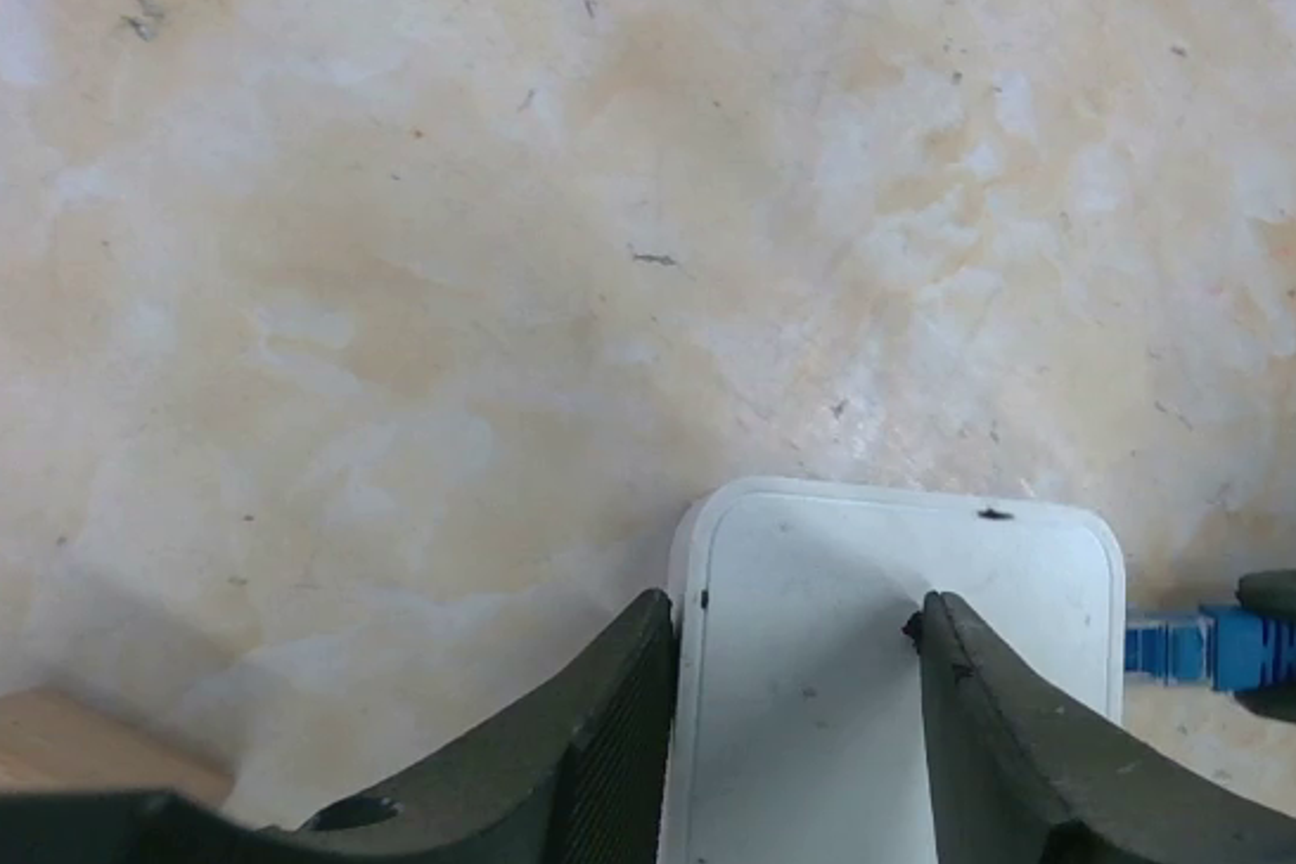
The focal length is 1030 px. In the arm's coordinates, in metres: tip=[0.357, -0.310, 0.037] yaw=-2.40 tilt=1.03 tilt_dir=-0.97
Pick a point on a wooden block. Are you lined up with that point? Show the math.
Wooden block: at (27, 742)
Spot straight below the gripper: (800, 620)
Offset right in the picture ~ -0.096 m
Offset up in the picture ~ -0.015 m
Picture right, in the arm's axes = (cos(yaw), sin(yaw)) = (cos(-2.40), sin(-2.40)) = (-0.737, -0.675)
Picture up, in the arm's axes = (-sin(yaw), cos(yaw)) = (0.675, -0.737)
Move = offset right * picture right + offset up * picture up = -0.096 * (-0.737, -0.675) + (-0.015) * (0.675, -0.737) = (0.061, 0.076) m
Target = tip + move = (0.357, -0.310) + (0.061, 0.076) = (0.418, -0.234) m
Length of the move = sqrt(0.061**2 + 0.076**2) = 0.097 m
Lined up (within 0.02 m)? 0.097 >= 0.02, so no
